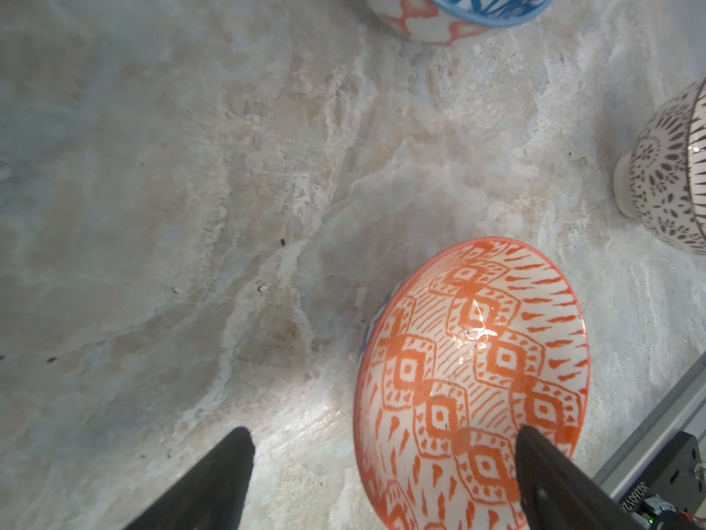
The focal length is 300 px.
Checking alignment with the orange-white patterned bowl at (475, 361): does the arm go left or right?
right
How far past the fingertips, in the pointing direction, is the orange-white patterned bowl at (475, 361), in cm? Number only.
6.9
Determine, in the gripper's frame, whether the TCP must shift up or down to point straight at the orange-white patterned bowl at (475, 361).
down
